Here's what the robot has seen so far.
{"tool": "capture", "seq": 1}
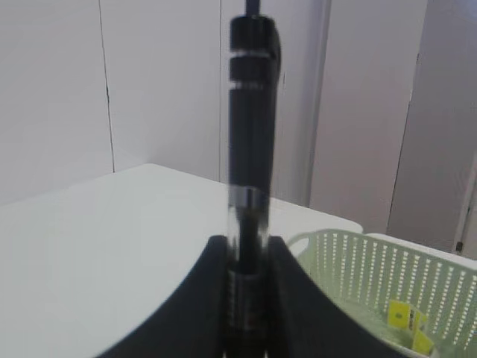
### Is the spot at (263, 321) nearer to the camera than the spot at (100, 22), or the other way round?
the spot at (263, 321)

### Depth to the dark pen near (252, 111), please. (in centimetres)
about 8.1 centimeters

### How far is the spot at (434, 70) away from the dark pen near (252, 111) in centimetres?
about 165.4 centimeters

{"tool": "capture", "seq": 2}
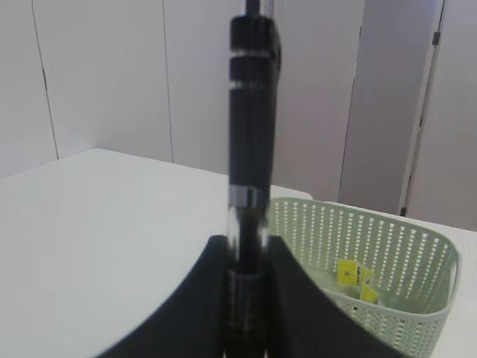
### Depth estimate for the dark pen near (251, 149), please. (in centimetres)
about 8.4 centimeters

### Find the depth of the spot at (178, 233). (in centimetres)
about 55.4 centimeters

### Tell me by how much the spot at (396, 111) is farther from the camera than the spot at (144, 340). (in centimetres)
about 141.8 centimeters

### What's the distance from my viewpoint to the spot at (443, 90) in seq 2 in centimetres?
about 134.6 centimeters

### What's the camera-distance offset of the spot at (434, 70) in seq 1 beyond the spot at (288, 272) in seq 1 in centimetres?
about 139.5 centimeters

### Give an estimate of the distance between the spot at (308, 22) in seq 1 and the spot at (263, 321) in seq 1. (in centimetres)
about 153.4 centimeters

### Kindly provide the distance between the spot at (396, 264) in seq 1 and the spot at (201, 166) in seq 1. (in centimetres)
about 78.9 centimeters

